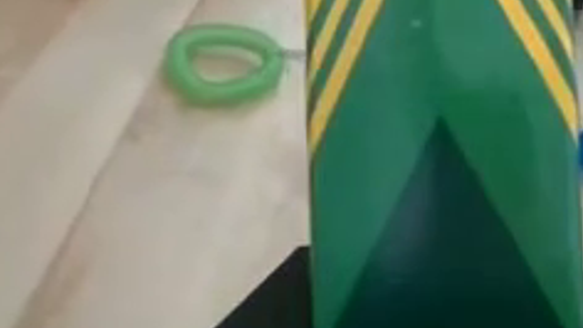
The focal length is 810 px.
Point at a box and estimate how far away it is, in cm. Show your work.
Location: (440, 65)
Opposite edges: (307, 130), (576, 125)
Apparent span = sqrt((576 - 307)^2 + (130 - 125)^2) = 269 px
True span: about 2.5 cm
Depth = focal length * true span / apparent span = 810 * 2.5 / 269 = 7.5 cm
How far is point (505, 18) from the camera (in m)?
0.07
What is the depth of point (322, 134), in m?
0.08
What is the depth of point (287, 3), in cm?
41.7
